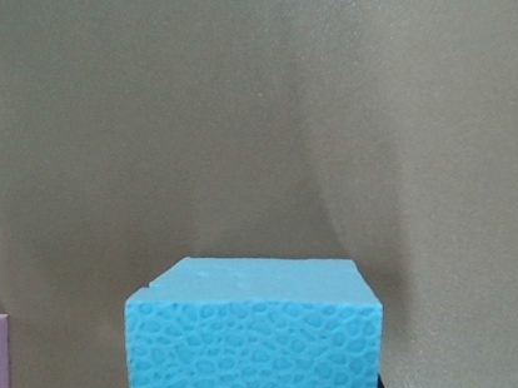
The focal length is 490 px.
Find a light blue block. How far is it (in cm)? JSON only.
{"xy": [253, 353], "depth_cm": 10.8}
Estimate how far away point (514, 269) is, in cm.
17.0
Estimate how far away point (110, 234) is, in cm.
17.4
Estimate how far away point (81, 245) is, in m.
0.175
